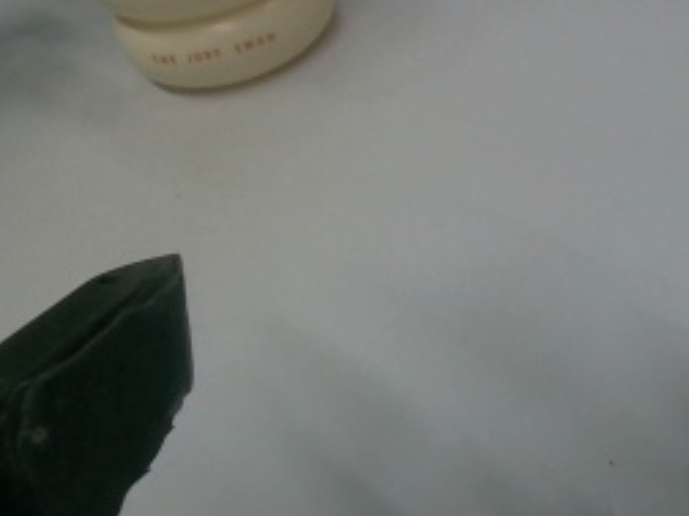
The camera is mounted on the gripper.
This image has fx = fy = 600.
- If you measured straight from the surface at (x=86, y=129) to the surface at (x=321, y=405) with a ruler, what would you get?
- 18.7 centimetres
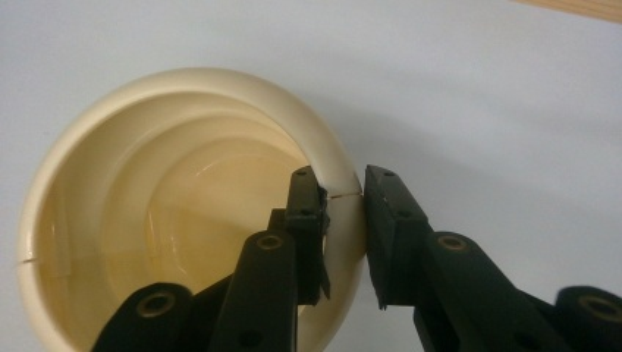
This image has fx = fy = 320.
- If you measured straight from the surface at (x=619, y=203) to the surface at (x=31, y=266) with a ruler, what would you get?
- 30.4 centimetres
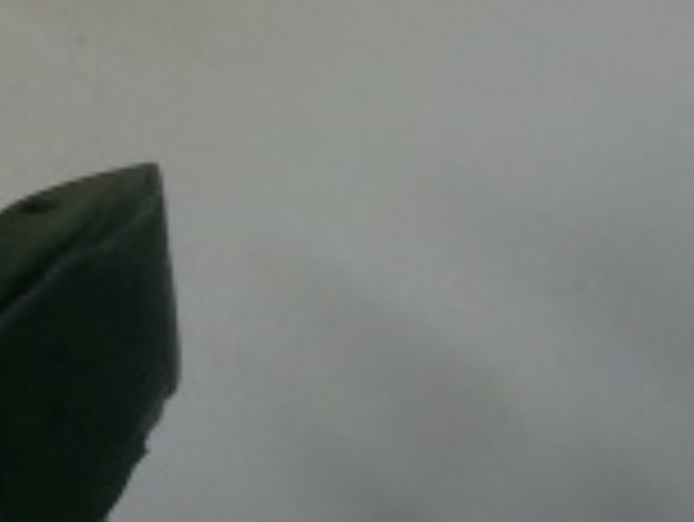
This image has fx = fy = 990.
- If you measured straight from the surface at (x=455, y=288) to the surface at (x=206, y=424) with a ruler, what would you get?
- 4.3 centimetres
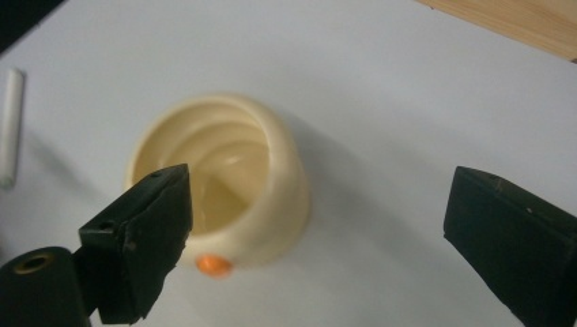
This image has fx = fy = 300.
- If you measured straight from the surface at (x=279, y=184) to the surface at (x=309, y=131) with a ruler, what would you get?
- 12.3 centimetres
